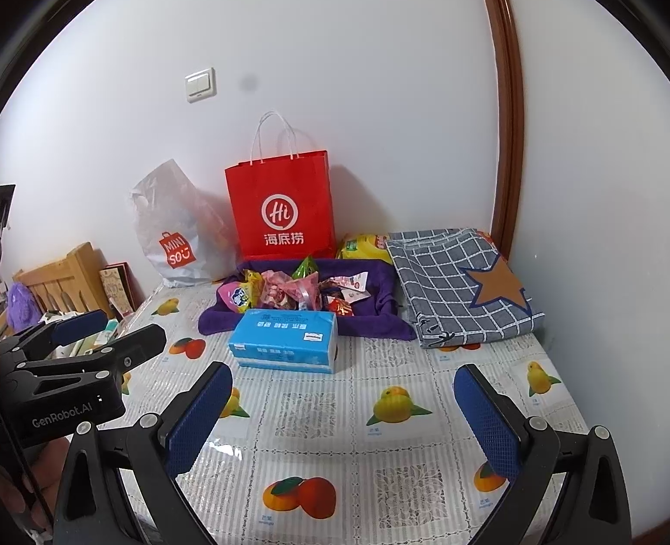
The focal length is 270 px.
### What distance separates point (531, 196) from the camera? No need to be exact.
51 cm

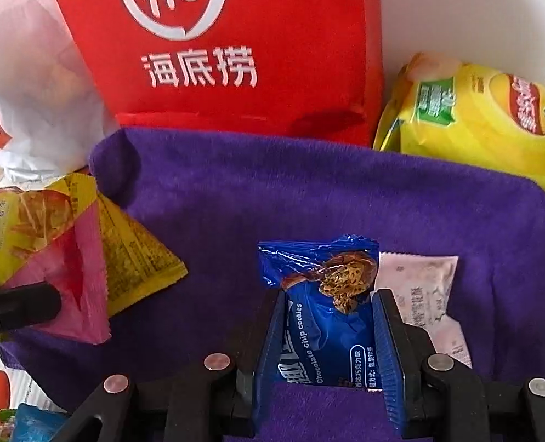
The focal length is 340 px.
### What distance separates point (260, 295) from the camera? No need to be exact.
19 cm

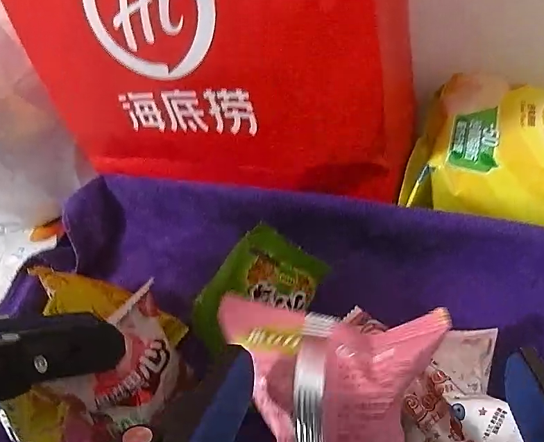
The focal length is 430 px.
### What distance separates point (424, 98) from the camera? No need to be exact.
29 cm

